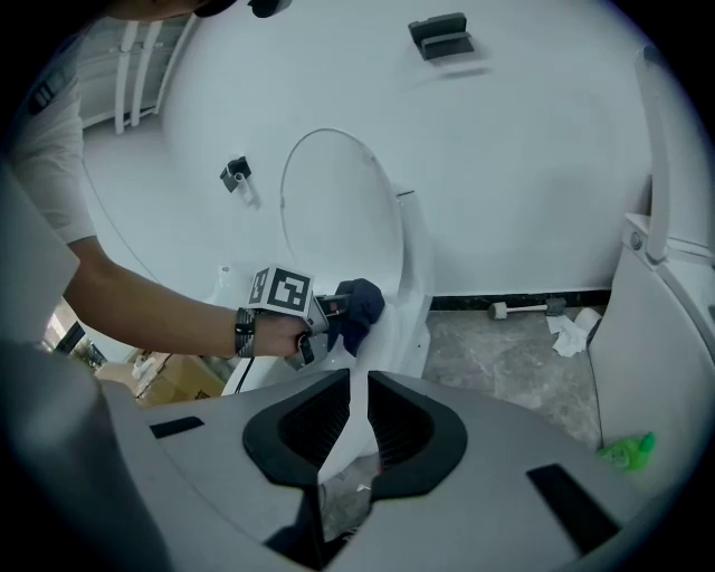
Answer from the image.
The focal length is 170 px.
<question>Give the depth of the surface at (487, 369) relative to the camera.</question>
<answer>19.5 inches.</answer>
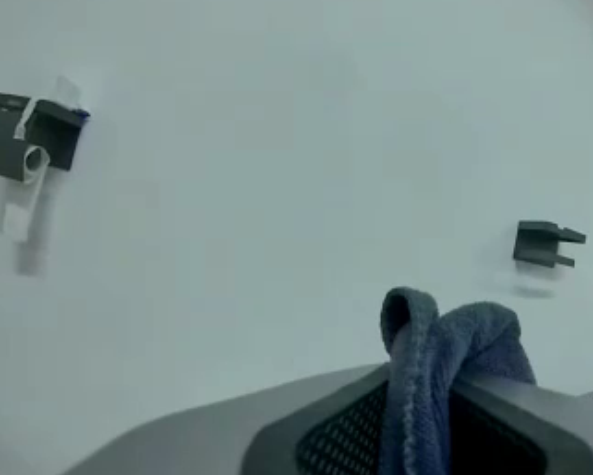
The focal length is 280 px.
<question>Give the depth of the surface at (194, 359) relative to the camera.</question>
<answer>20.7 inches.</answer>
